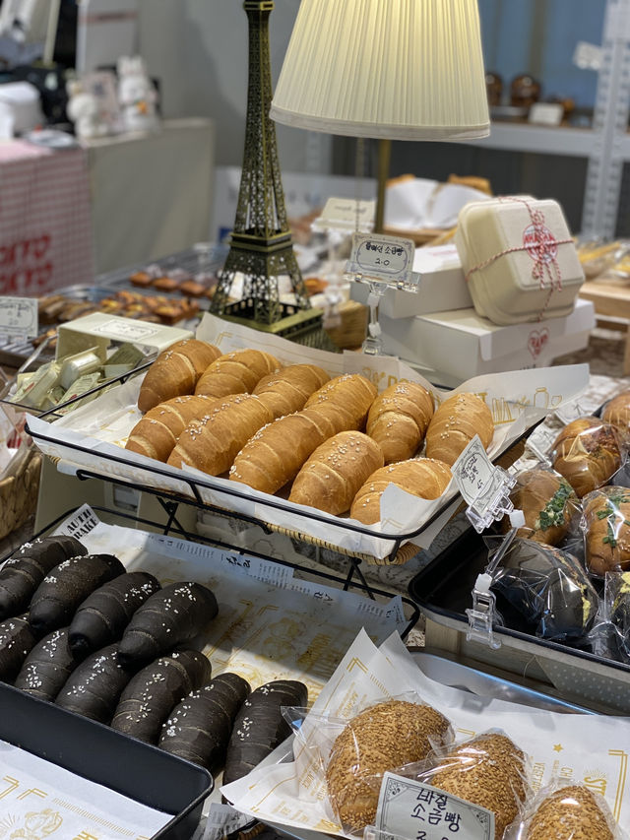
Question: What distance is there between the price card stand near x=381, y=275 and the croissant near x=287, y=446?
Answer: approx. 270 millimeters

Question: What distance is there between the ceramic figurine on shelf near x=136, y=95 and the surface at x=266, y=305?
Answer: approx. 1818 millimeters

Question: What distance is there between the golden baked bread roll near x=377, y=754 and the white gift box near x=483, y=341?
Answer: approx. 564 millimeters

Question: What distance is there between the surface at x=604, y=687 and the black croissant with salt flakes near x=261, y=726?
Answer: approx. 277 millimeters

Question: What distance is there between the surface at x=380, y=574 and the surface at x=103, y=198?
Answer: approx. 2046 millimeters

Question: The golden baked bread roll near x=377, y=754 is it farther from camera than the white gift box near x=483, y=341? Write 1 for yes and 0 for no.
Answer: 0

